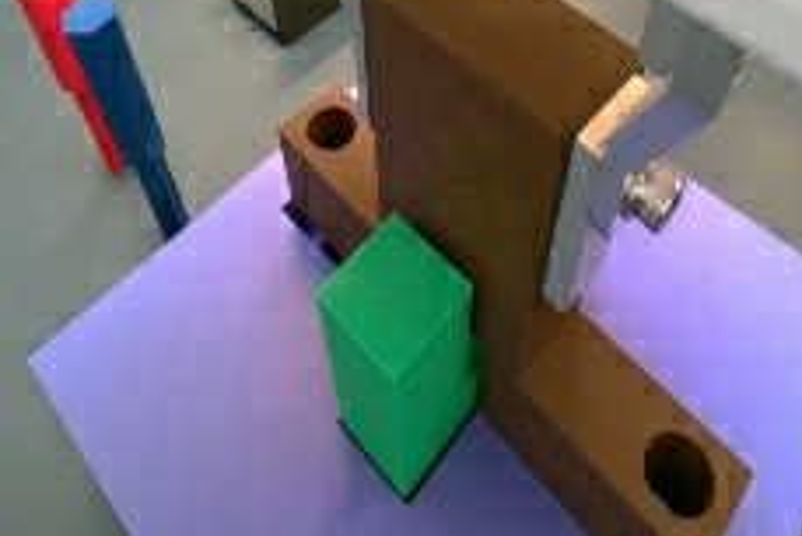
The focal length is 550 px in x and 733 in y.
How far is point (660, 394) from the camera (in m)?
0.17
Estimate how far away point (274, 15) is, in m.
0.39
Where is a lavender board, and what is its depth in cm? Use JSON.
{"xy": [246, 502], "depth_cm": 17.5}
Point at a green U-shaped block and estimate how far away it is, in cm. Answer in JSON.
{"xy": [397, 345], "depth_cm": 14.0}
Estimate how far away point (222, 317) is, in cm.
20.8
